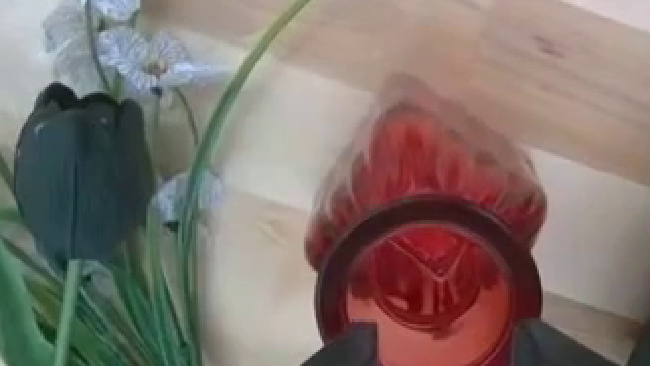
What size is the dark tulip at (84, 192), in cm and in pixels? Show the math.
True size: about 4.2 cm
Edges: (84, 98), (84, 257)
Apparent size = 257 - 98 = 159 px
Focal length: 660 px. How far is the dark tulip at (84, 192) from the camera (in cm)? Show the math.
Distance = focal length * true size / apparent size = 660 * 4.2 / 159 = 17.4 cm
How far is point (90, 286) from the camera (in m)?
0.199
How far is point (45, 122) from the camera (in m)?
0.164
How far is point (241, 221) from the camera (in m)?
0.218
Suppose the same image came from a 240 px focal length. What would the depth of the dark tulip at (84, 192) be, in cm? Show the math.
Distance = focal length * true size / apparent size = 240 * 4.2 / 159 = 6.3 cm
